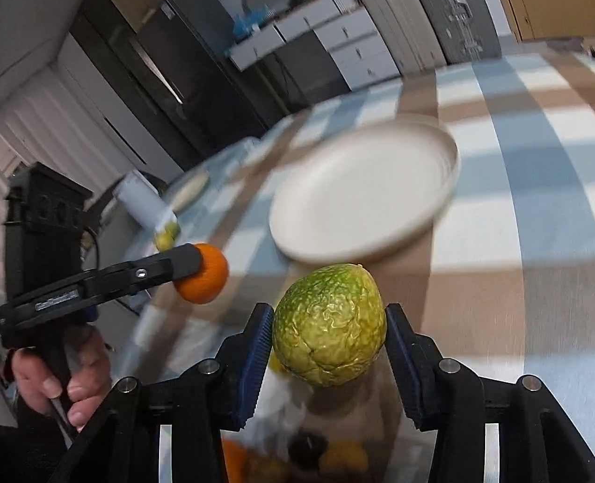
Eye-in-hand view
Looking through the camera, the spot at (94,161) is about 111.2 in away.
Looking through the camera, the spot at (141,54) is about 74.7 in away.
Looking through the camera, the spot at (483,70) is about 12.5 in away.
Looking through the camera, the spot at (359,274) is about 4.4 in away.
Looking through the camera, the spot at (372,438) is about 5.2 in away.
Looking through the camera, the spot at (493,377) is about 4.5 in away.
